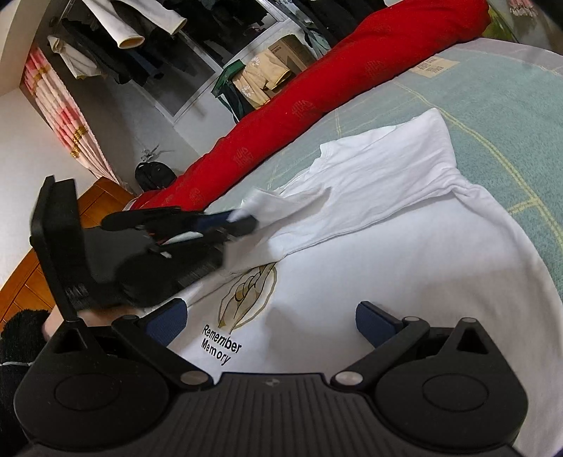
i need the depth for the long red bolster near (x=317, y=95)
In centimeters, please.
Maybe 51.6 cm.
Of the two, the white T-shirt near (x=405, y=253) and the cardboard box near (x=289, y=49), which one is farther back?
Probably the cardboard box.
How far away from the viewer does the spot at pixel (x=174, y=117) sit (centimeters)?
Its depth is about 235.7 cm.
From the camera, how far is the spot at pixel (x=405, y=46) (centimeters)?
About 39.3 cm from the camera.
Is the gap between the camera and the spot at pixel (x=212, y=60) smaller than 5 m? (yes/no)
yes
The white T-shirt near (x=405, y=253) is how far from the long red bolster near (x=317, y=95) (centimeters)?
About 49.3 cm.
